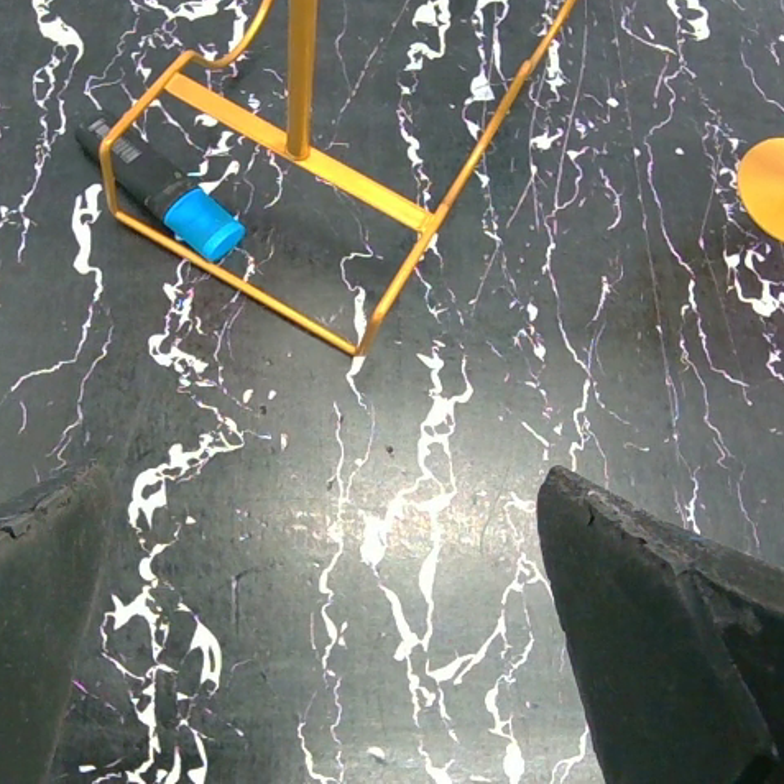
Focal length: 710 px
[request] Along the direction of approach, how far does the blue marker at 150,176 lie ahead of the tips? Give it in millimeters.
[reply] Looks like 234 mm.
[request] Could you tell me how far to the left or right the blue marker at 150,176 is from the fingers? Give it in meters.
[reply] 0.091 m left, more or less.
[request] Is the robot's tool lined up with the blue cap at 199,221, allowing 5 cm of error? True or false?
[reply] false
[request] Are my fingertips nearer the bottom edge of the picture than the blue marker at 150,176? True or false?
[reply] True.
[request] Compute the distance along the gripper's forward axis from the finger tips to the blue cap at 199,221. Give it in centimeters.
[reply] 21.2 cm from the fingertips.
